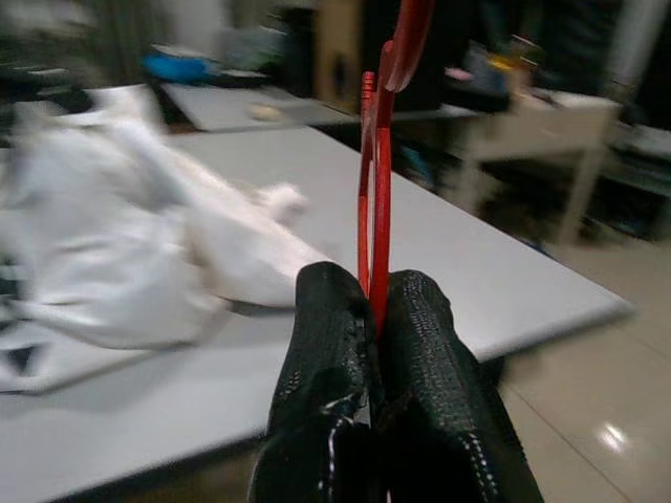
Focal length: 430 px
[request] What's the distance to the spot at (125, 213) from the camera position, in cm? A rough figure will do. Leave out the unit.
[reply] 28
[request] The spot at (433, 348) vs the spot at (195, 416): is the first one farther from the camera? Yes or no?
[reply] No.
[request] I'm wondering how far the spot at (53, 336) is from the spot at (433, 348). Measure in cm. A rough figure will do. Leave out the unit.
[reply] 28
[request] What's nearer the camera in this picture, the spot at (95, 241) or the spot at (296, 368)?
[reply] spot at (296, 368)
[request] What's the distance from my viewpoint to the spot at (53, 336), in cm? A rough figure will do. Leave out the unit.
[reply] 26
[request] From where this photo was taken, how far away is the spot at (134, 250), in cm? A rough figure will do. Leave out the unit.
[reply] 27
[request] Between the spot at (134, 250) and the spot at (195, 416), how far is it, in cm? A rough figure will do. Leave out the unit.
[reply] 12
